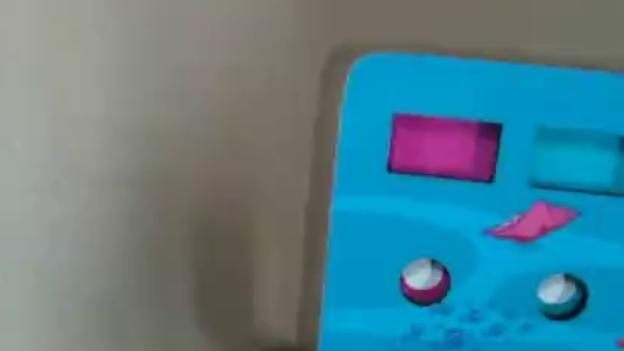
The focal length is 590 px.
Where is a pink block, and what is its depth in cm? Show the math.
Position in the image: (429, 147)
Opposite edges: (390, 142), (498, 153)
Span in pixels = √((498 - 390)² + (153 - 142)²) = 109 px
True span ≈ 2.5 cm
Depth = focal length × true span / span in pixels = 590 × 2.5 / 109 = 13.5 cm
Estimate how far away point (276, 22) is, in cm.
13.7
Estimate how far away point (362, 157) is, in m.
0.135
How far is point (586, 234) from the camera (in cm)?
13.7
